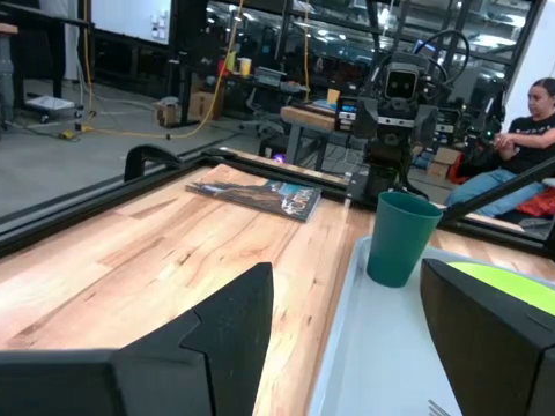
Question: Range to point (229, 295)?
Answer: 8.3 cm

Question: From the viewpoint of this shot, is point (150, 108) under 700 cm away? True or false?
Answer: true

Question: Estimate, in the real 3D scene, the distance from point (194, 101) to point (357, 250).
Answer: 425.3 cm

